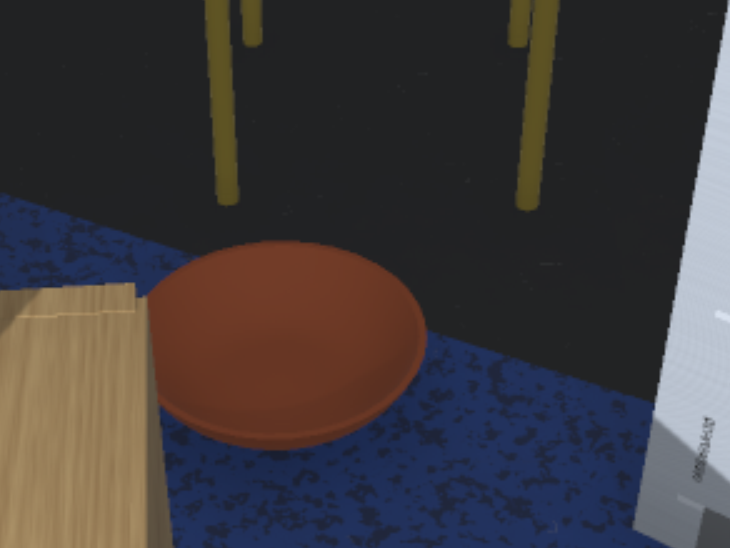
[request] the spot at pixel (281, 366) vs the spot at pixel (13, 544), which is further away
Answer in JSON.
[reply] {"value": "spot at pixel (281, 366)"}
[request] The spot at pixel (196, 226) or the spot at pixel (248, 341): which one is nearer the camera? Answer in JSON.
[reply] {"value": "spot at pixel (248, 341)"}
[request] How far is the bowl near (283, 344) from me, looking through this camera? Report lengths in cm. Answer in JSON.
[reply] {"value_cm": 70.4}
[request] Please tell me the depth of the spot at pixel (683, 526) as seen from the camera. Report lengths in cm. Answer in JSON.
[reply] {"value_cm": 61.3}
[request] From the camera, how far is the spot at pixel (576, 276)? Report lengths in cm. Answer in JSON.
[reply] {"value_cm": 202.0}
